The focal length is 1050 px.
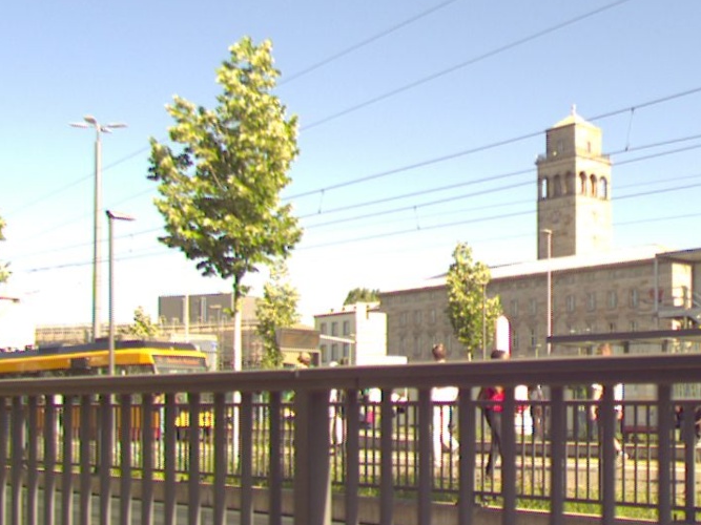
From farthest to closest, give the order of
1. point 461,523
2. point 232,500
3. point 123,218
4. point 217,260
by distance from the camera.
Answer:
1. point 123,218
2. point 217,260
3. point 232,500
4. point 461,523

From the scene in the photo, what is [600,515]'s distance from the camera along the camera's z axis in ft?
29.6

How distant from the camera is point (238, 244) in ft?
48.7

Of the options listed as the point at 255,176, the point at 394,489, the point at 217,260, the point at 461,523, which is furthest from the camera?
the point at 217,260

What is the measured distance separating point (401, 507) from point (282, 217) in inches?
225

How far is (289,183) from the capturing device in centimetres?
1511

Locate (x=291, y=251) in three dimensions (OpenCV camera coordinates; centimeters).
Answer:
(-79, -12, 1531)

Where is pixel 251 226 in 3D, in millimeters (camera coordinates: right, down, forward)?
(-1304, -455, 14894)

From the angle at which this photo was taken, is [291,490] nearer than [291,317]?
Yes

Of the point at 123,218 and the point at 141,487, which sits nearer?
the point at 141,487

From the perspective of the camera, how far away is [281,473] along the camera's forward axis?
13103mm

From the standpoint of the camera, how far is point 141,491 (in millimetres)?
14220

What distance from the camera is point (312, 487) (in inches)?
464

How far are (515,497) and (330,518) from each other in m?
2.30

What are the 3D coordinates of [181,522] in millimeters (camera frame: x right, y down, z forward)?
(-2086, 3181, 13305)

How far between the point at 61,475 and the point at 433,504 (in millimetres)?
7703

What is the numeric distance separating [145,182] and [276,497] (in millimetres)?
5732

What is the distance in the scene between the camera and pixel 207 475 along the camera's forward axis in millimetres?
13373

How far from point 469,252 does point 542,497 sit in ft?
73.3

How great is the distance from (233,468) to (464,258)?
20.6 metres

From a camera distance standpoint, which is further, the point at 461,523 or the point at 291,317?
the point at 291,317

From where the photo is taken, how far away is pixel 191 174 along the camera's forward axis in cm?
1577

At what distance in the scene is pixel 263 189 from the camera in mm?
14794
